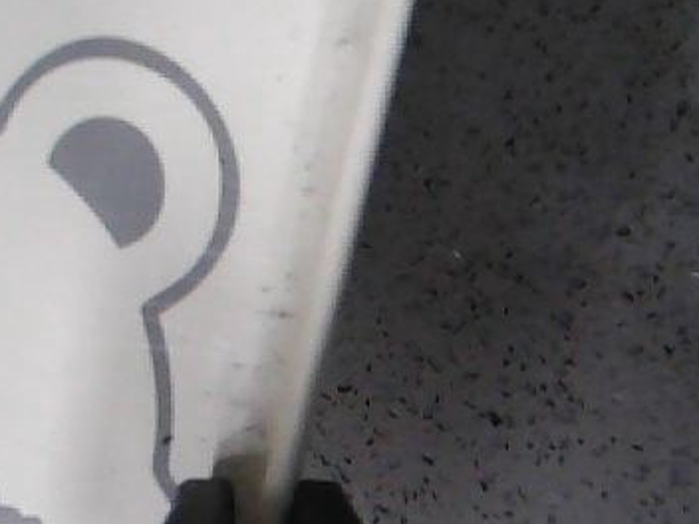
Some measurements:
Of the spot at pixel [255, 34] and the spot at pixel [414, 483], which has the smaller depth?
the spot at pixel [255, 34]

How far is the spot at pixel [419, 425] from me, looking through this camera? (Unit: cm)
about 22.3 cm

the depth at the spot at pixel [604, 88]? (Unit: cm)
about 22.3 cm

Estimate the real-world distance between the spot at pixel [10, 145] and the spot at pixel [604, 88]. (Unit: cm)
about 14.2 cm

